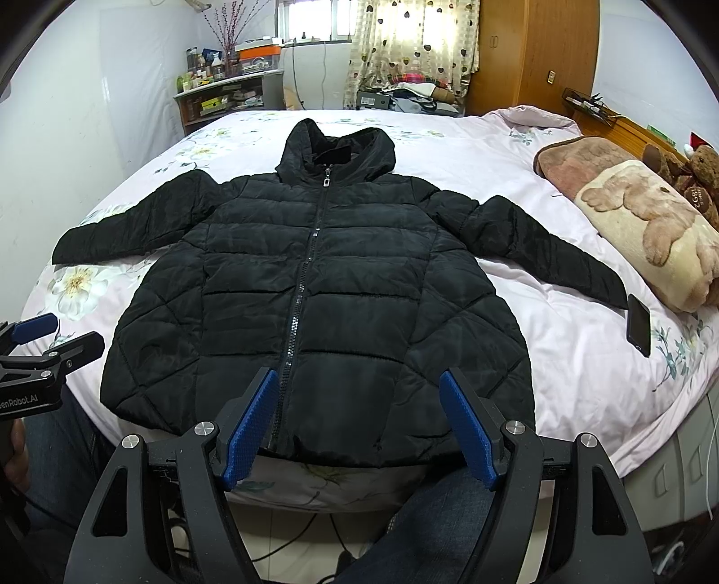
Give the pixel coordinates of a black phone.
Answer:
[639,325]

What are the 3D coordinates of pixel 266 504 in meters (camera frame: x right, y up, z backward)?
(-0.113, -0.253, -0.264)

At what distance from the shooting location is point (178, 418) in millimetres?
216

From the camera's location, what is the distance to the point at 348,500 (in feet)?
0.831

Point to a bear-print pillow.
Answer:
[652, 225]

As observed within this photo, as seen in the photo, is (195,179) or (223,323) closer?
(223,323)

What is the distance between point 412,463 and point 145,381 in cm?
28.2

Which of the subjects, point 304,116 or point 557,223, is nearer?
point 557,223

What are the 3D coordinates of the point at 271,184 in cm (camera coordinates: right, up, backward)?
(-16.5, 22.6, -48.3)

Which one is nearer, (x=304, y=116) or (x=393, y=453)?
(x=393, y=453)

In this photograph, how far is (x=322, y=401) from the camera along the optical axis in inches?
9.10

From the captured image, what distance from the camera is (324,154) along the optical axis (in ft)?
1.678

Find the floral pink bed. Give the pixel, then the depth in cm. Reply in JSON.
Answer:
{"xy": [562, 333], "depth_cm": 31.1}

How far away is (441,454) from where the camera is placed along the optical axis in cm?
19.6

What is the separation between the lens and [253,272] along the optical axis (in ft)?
1.095

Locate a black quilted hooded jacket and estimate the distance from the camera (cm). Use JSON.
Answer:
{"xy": [315, 288], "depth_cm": 31.6}

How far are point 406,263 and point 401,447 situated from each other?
8.75 inches

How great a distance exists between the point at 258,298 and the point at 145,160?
1744 mm

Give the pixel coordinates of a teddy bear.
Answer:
(697, 180)

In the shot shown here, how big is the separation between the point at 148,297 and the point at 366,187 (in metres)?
0.412

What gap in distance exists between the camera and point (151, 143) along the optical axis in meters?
1.181

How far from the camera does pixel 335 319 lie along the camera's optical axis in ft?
0.944
